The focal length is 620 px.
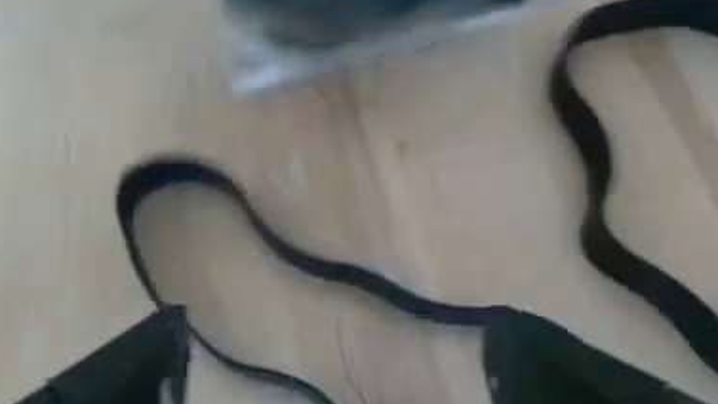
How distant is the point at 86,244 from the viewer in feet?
0.57

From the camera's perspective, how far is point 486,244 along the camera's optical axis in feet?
0.60

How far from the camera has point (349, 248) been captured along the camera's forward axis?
17.9 cm

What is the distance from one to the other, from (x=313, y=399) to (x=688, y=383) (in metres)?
0.10

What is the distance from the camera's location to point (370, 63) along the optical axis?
0.21 metres

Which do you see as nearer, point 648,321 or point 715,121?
point 648,321

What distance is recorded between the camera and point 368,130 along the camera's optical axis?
19.8 cm

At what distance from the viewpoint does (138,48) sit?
0.21m

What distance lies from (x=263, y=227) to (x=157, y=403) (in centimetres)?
10.5

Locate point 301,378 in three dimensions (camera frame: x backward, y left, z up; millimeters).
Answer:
(-161, 15, -47)

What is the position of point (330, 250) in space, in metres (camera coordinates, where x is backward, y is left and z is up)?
(-0.178, 0.009, -0.014)

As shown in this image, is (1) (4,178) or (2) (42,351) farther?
(1) (4,178)

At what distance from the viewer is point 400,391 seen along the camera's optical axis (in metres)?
0.16

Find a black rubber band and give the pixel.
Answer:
(313, 302)

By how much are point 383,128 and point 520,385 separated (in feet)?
0.38

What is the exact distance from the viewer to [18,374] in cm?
15.6

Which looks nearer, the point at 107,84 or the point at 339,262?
the point at 339,262

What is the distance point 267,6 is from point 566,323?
143 mm
